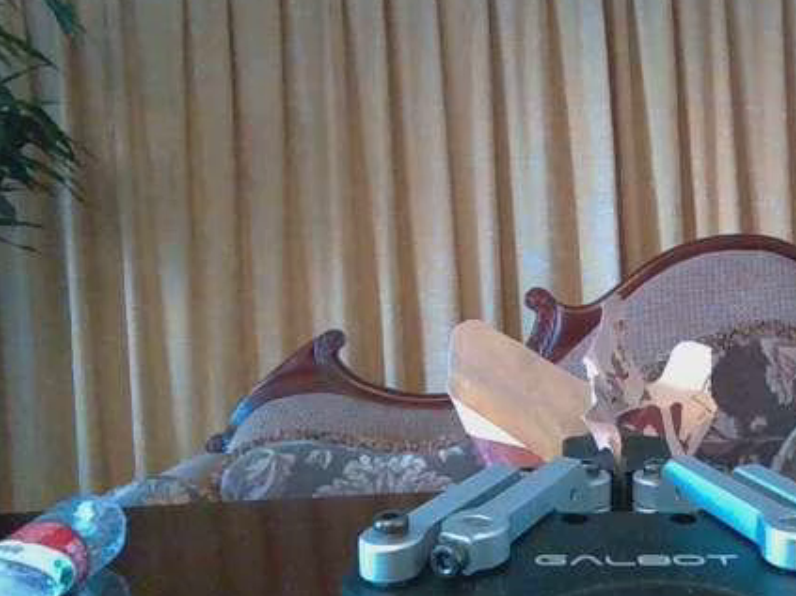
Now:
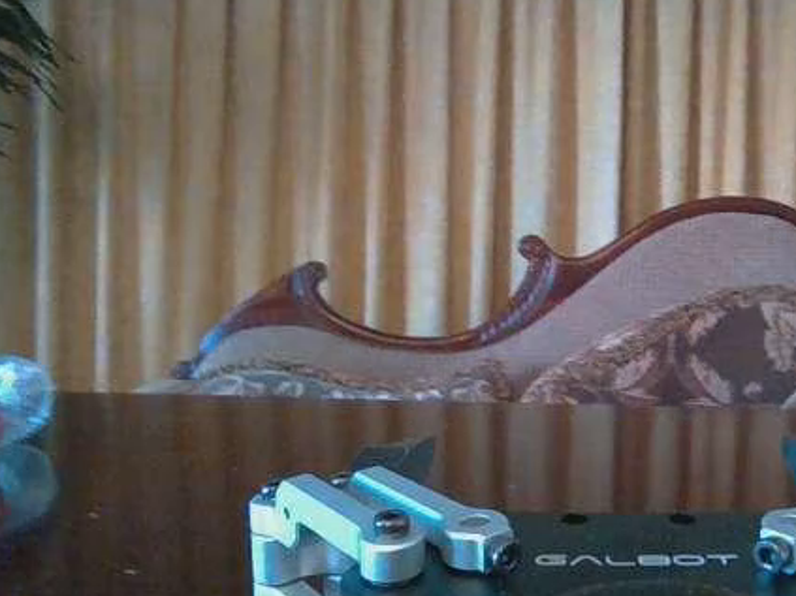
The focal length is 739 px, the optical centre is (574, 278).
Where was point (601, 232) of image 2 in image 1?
[604, 276]
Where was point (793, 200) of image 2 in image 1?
[787, 227]
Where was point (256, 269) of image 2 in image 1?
[278, 340]
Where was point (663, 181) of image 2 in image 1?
[660, 220]
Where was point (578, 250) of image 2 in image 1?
[583, 298]
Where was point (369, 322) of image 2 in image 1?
[390, 383]
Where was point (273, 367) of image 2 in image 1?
[302, 437]
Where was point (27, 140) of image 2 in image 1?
[55, 235]
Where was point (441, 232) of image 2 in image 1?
[451, 285]
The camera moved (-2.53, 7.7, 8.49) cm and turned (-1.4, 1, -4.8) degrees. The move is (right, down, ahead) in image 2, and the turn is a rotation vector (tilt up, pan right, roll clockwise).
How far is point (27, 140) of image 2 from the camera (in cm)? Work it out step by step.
In image 1: (55, 235)
Lens distortion: too large to triangulate
Depth by eye: about 233.9 cm
